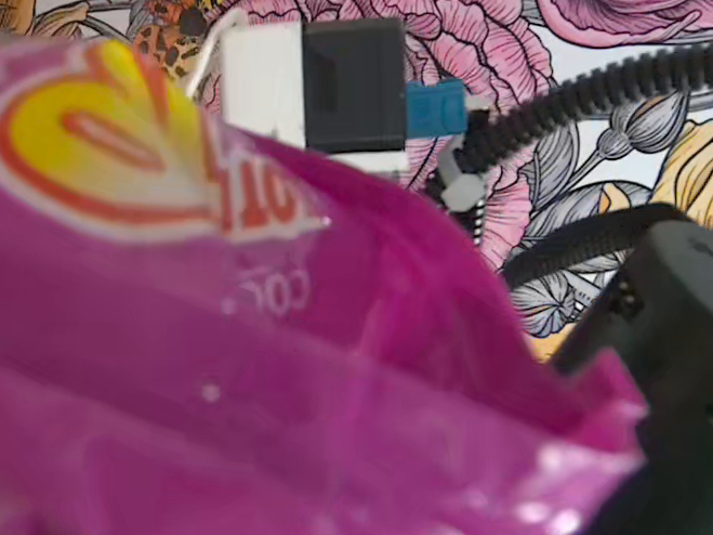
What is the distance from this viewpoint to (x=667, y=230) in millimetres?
183

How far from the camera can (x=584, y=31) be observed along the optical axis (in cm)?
61.8

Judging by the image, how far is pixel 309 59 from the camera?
0.598ft

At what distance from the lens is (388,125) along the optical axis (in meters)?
0.19

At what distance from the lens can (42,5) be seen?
2.272 feet

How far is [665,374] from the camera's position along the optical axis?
16.0 centimetres

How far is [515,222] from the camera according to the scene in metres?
0.64

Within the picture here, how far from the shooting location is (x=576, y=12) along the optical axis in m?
0.62
